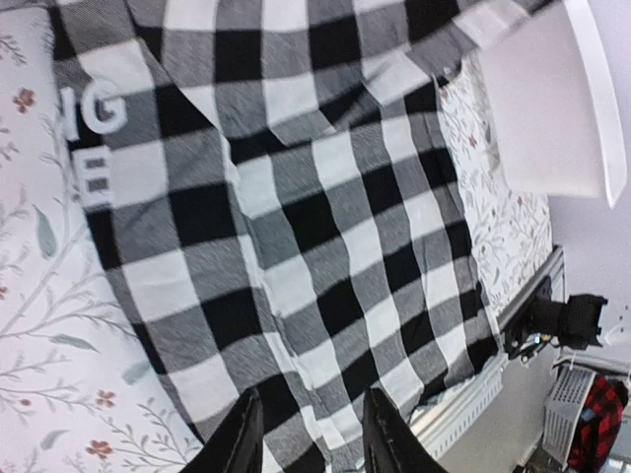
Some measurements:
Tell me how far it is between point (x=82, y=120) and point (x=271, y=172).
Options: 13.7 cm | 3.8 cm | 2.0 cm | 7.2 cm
13.7 cm
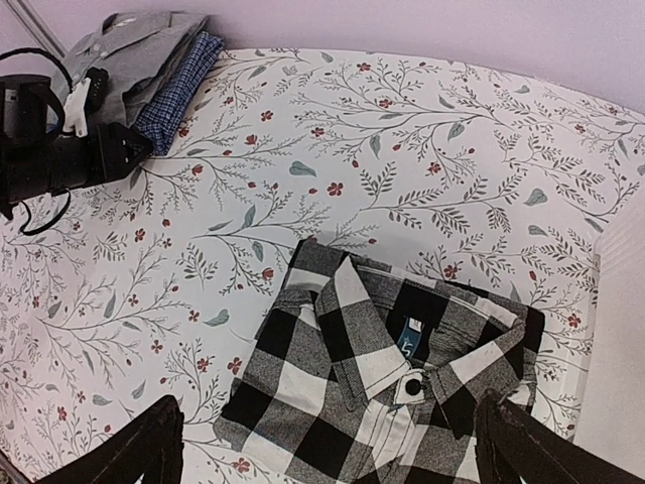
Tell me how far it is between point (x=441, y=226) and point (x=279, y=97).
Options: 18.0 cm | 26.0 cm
26.0 cm
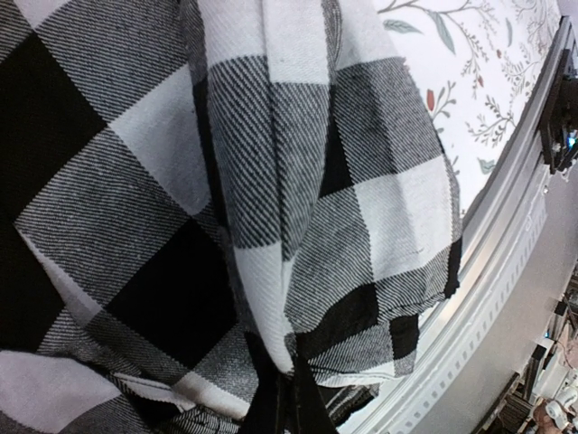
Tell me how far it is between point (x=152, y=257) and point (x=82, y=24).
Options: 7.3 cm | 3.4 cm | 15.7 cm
7.3 cm
